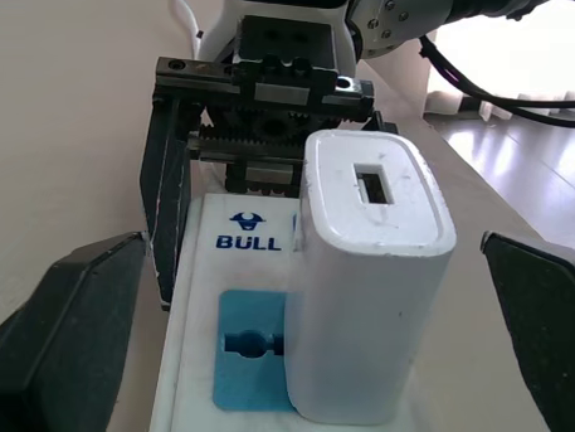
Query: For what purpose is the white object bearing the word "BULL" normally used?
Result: Supplying electrical power to plugged-in devices.
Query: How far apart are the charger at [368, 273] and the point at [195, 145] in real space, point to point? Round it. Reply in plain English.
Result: It's about 11 cm.
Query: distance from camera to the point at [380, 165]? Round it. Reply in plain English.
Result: Maybe 10 cm.
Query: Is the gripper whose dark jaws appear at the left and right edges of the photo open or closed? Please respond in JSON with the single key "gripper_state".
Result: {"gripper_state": "open"}
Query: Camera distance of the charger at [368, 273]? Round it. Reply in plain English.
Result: 9 cm from the camera.
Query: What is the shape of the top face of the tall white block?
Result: The top face is a rectangle with rounded corners.
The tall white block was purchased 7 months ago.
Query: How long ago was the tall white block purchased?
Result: The tall white block was purchased 7 months ago.
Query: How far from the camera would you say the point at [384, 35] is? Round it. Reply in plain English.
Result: Close to 27 cm.
